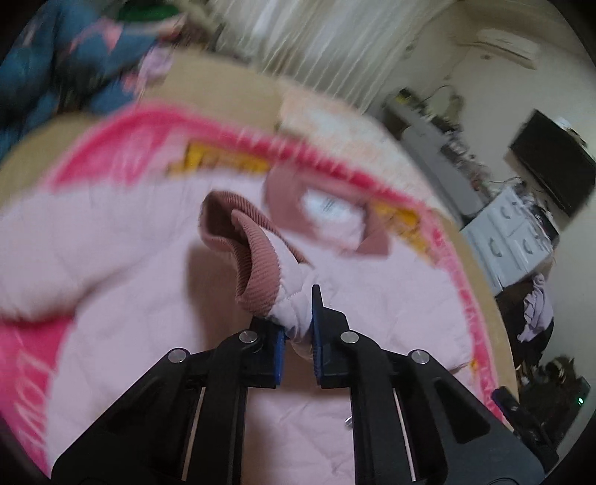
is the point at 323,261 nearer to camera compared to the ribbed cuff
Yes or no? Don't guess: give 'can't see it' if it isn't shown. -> no
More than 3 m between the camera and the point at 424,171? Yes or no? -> no
